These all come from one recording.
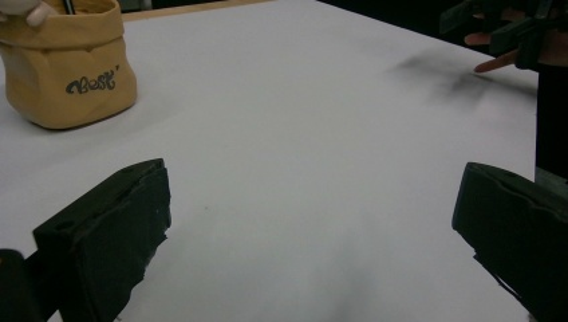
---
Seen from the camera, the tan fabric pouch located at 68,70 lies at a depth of 8 in.
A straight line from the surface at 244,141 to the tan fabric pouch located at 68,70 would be 5 in long.
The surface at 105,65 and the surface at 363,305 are 9 in apart.
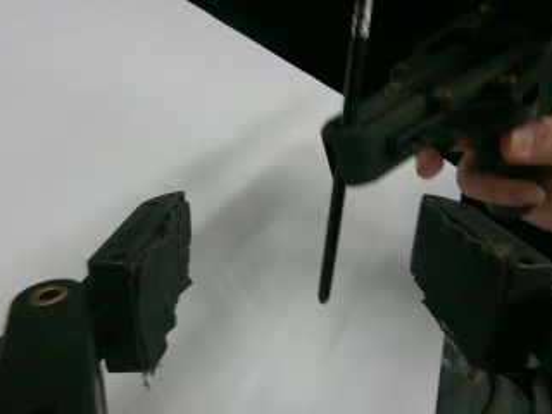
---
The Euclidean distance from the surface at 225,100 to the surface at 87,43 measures 6 in.
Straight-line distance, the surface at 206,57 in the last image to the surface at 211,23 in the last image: 4 in.
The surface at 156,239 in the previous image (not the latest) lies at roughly 3 in from the camera.
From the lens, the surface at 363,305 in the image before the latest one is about 6 in away.
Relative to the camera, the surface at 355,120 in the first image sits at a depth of 11 in.
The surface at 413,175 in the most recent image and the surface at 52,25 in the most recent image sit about 16 in from each other.
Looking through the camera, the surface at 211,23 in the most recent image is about 20 in away.
